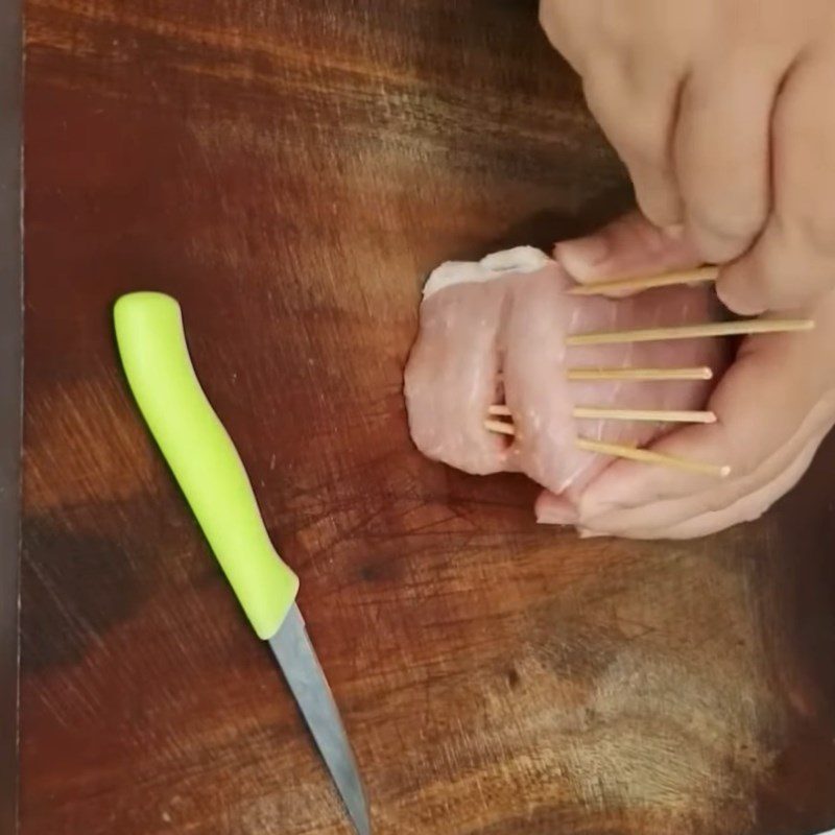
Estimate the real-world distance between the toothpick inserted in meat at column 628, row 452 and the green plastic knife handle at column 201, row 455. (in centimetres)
Approx. 12.8 centimetres.

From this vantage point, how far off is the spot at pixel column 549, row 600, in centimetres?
Approx. 63.9 centimetres.

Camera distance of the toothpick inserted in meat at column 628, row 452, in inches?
Approx. 22.6 inches.

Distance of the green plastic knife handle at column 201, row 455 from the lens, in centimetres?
Approx. 54.1 centimetres.

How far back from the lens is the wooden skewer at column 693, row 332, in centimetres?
Approx. 55.7 centimetres.

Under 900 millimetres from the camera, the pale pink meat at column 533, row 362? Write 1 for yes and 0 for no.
1

